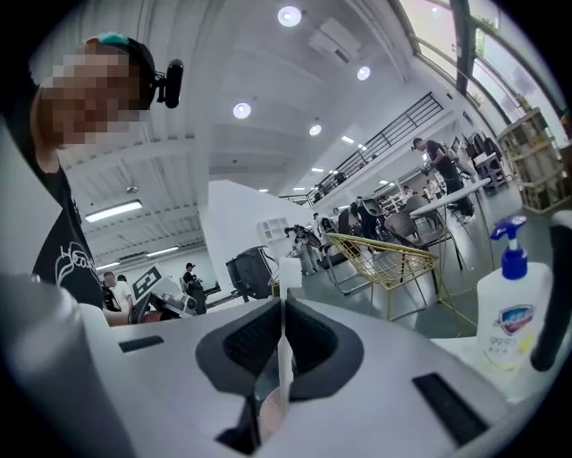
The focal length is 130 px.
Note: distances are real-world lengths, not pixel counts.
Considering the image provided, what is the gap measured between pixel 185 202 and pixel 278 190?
7.008 meters

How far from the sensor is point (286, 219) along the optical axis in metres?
4.496

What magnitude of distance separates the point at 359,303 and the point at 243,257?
78.02 inches

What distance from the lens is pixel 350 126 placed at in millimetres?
5147

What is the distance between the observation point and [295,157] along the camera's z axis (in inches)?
263.11

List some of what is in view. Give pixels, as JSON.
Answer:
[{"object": "slim white plastic toothbrush", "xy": [284, 344]}]

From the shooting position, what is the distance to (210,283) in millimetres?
4671

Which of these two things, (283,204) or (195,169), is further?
(283,204)

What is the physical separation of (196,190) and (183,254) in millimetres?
3785

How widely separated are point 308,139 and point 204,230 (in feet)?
19.528

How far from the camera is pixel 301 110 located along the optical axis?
4104 mm

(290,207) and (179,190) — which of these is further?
(290,207)

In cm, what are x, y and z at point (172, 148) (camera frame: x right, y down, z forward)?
(-143.6, -104.6, 125.6)

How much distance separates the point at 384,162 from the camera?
159.62 inches

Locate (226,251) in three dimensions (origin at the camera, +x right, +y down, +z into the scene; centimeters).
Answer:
(-132.3, 48.0, 284.3)

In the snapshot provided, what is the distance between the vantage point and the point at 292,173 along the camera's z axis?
26.047 feet

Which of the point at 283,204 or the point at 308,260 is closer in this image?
the point at 308,260

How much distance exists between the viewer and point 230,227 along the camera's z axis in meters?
3.354
